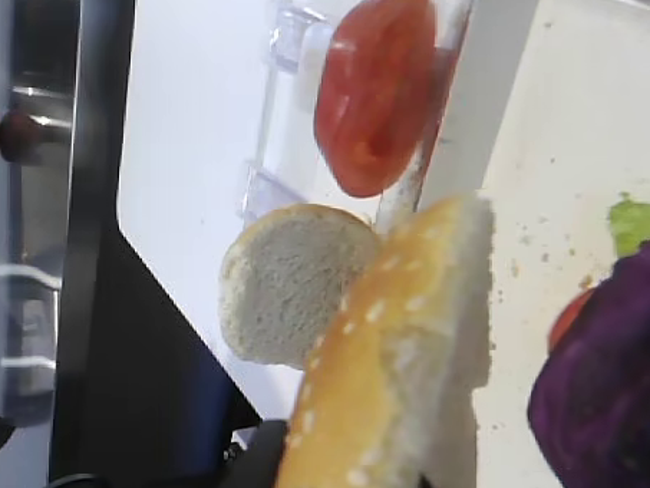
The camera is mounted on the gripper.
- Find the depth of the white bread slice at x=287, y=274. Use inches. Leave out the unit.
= 12.5
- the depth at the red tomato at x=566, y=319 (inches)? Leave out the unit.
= 8.6
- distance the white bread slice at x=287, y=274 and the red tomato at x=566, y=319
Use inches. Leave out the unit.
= 5.4
